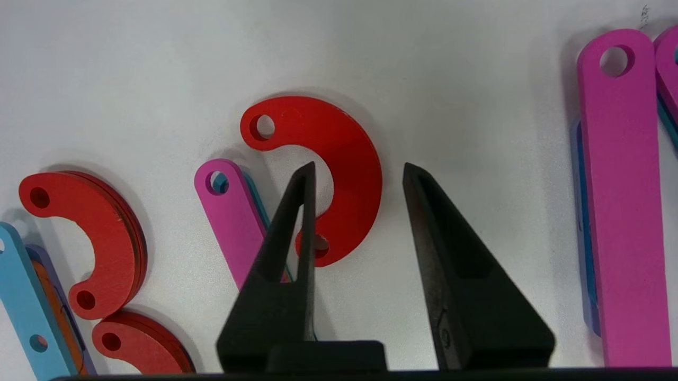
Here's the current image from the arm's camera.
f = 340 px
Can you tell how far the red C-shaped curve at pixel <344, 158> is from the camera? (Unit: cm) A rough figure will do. Along the camera's viewing axis, the red C-shaped curve at pixel <344, 158> is 13 centimeters out.
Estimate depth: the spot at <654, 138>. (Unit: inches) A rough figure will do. The spot at <654, 138> is at a depth of 4 inches.
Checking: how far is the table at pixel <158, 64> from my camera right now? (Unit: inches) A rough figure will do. The range from the camera to the table at pixel <158, 64> is 5 inches.
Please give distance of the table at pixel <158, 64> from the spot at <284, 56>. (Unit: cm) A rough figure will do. The 3D distance between the table at pixel <158, 64> and the spot at <284, 56> comes to 5 centimeters.
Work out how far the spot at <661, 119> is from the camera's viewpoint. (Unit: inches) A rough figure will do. From where the picture was taken, the spot at <661, 119> is about 5 inches away.
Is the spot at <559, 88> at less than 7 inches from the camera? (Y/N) Y.
